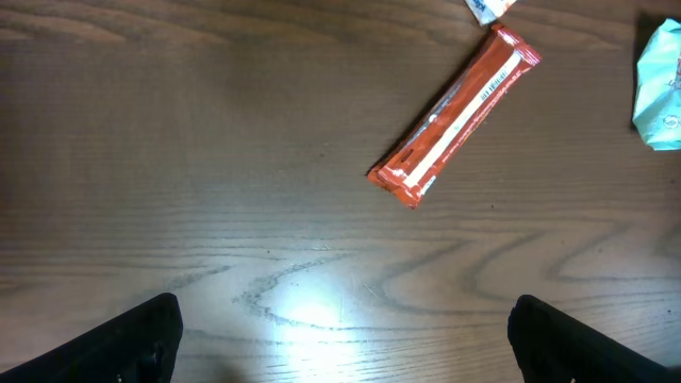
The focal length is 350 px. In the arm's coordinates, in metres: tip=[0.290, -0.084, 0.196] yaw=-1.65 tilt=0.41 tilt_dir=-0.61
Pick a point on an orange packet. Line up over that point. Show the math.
Orange packet: pixel (405, 173)
Spot straight below the gripper: (289, 206)
Gap right in the picture ≈ 0.098 m
Gap up in the picture ≈ 0.029 m
Picture right, in the arm's axes = (cos(yaw), sin(yaw)) = (cos(-1.65), sin(-1.65)) = (-0.079, -0.997)
Picture up, in the arm's axes = (-sin(yaw), cos(yaw)) = (0.997, -0.079)
Move = gap right * picture right + gap up * picture up = 0.098 * (-0.079, -0.997) + 0.029 * (0.997, -0.079) = (0.021, -0.100) m
New position = tip + move = (0.290, -0.084) + (0.021, -0.100) = (0.311, -0.184) m
Distance to move = sqrt(0.021^2 + (-0.100)^2) = 0.102 m
Lined up to begin with (within 0.02 m)? 0.102 >= 0.02, so no
